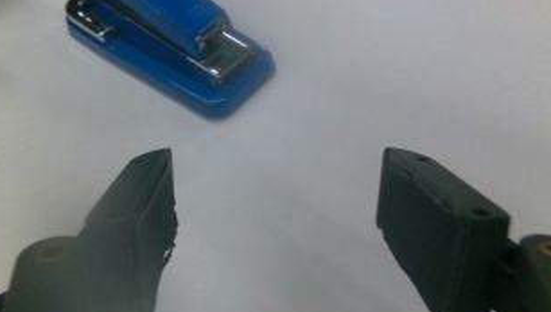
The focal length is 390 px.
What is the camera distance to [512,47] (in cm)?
20.8

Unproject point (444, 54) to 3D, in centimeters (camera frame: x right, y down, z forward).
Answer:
(8.6, -5.2, 20.8)

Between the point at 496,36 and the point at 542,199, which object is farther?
the point at 496,36

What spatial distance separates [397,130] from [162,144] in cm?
11.0

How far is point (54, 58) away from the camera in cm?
22.1

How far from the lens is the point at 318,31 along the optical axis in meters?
0.22

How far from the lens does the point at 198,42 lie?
178 mm

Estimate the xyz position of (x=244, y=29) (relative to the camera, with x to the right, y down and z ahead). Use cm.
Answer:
(-1.8, -7.4, 22.6)

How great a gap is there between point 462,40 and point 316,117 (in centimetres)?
9.2

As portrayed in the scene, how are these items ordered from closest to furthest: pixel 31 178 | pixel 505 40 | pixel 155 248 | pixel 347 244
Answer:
pixel 155 248, pixel 347 244, pixel 31 178, pixel 505 40

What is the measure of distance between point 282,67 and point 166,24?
0.06 meters

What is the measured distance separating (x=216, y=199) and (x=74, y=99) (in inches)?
4.04

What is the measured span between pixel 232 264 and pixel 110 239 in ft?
0.30

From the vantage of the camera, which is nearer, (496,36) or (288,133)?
(288,133)

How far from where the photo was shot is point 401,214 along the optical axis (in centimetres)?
9.2

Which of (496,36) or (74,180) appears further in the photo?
(496,36)

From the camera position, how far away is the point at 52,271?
0.192 feet

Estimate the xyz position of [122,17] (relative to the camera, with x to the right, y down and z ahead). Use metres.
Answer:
(-0.083, -0.076, 0.205)

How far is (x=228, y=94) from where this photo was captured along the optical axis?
187 mm

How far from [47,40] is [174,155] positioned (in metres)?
0.13

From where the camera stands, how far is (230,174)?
0.17 m

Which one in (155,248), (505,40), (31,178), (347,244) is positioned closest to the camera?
(155,248)

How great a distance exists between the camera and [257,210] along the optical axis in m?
0.16
